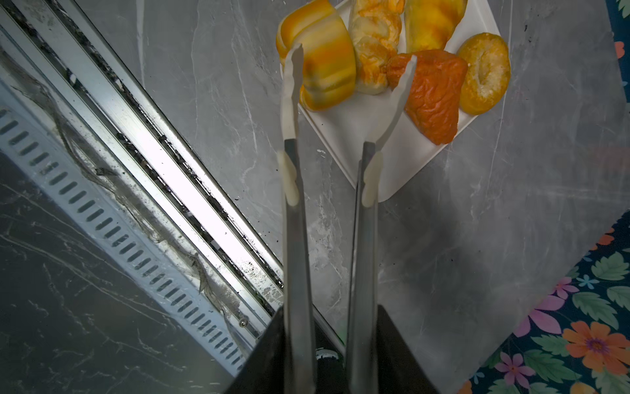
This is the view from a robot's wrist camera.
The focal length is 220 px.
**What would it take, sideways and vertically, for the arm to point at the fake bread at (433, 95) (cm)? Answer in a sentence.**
The offset is 12.0 centimeters right and 6.5 centimeters up.

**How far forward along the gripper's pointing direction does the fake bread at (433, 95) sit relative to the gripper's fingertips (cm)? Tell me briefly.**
20.5 centimeters from the fingertips.

